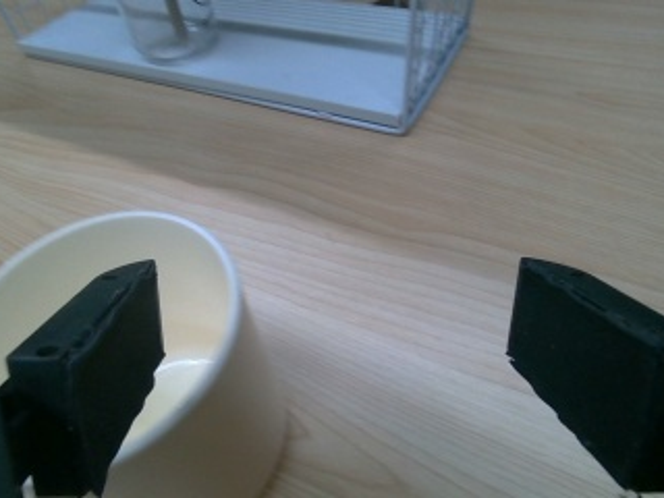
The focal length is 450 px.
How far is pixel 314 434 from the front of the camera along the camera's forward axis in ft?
0.605

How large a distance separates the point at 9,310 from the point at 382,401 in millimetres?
143

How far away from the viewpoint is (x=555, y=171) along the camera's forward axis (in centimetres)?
27.7

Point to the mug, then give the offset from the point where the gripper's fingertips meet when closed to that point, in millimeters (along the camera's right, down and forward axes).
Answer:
[206,413], offset (-34, 39, 8)

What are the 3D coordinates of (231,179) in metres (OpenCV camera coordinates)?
(-0.065, -0.045, 0.288)

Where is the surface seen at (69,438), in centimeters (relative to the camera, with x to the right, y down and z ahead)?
(-3.6, 2.6, 5.8)

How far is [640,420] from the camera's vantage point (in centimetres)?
6.6

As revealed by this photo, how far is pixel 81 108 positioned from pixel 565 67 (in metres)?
0.379

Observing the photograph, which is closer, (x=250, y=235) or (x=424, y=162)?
(x=250, y=235)

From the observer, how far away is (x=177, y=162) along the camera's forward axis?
30.2cm

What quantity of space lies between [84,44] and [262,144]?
0.235 metres

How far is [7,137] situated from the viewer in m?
0.335

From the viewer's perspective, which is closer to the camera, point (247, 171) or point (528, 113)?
point (247, 171)

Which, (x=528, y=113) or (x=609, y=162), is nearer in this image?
(x=609, y=162)

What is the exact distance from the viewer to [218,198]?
277mm

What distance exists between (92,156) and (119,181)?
0.042 metres

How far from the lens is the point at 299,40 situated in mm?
369

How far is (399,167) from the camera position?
28.7 centimetres
